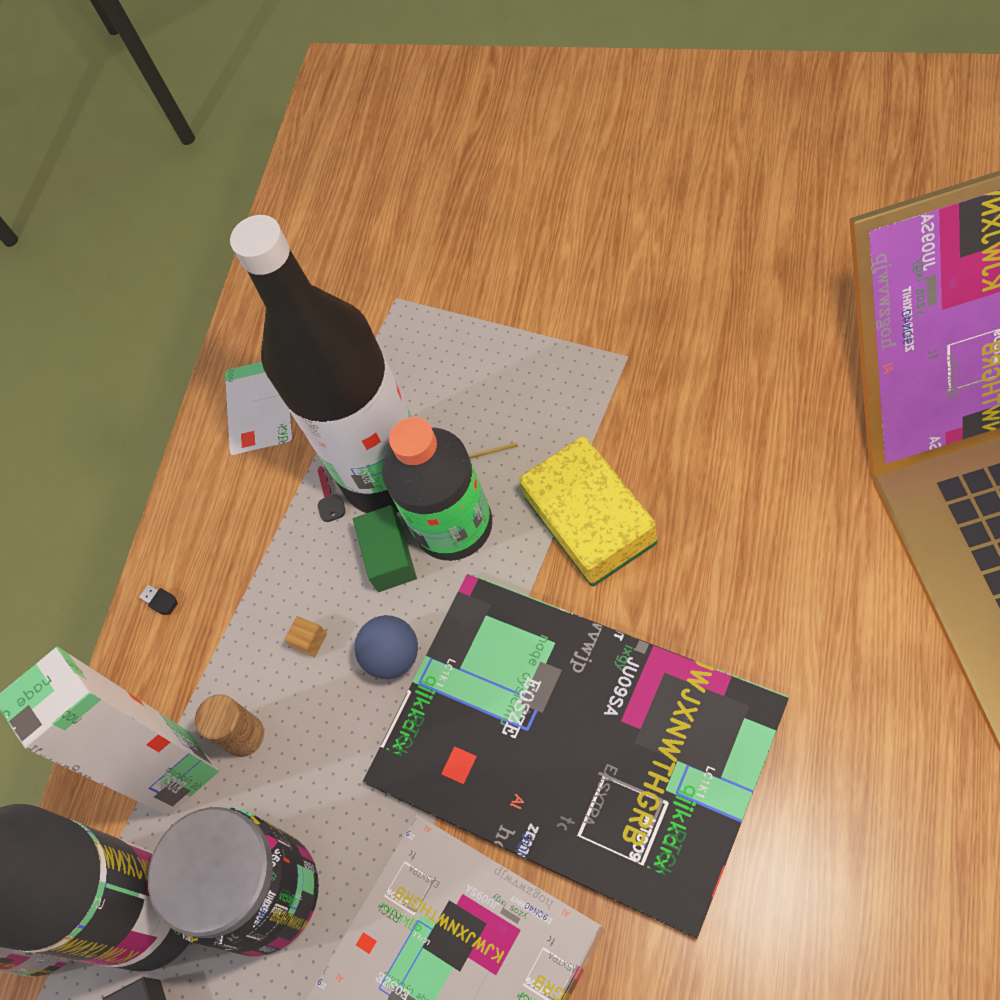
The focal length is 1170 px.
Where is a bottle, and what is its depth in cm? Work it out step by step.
Position in the image: (436, 490)
Edge pixels: (397, 507), (473, 469)
Apparent size = sqrt((473 - 397)^2 + (507 - 469)^2) = 85 px
Physical size: about 6.0 cm
Depth = focal length * physical size / apparent size = 1170 * 6.0 / 85 = 82.6 cm
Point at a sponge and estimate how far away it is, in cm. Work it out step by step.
Position in the image: (589, 510)
Edge pixels: (550, 457), (628, 562)
Apparent size = sqrt((628 - 550)^2 + (562 - 457)^2) = 131 px
Physical size: about 9.8 cm
Depth = focal length * physical size / apparent size = 1170 * 9.8 / 131 = 87.5 cm
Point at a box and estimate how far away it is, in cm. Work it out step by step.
Position in the image: (104, 733)
Edge pixels: (82, 774), (133, 696)
Apparent size = sqrt((133 - 82)^2 + (774 - 696)^2) = 93 px
Physical size: about 5.8 cm
Depth = focal length * physical size / apparent size = 1170 * 5.8 / 93 = 73.0 cm
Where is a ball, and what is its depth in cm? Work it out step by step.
Position in the image: (386, 647)
Edge pixels: (354, 647), (417, 647)
Apparent size = 417 - 354 = 63 px
Physical size: about 4.5 cm
Depth = focal length * physical size / apparent size = 1170 * 4.5 / 63 = 83.6 cm
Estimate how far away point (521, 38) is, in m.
2.193
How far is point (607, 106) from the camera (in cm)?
107.5
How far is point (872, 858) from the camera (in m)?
0.757
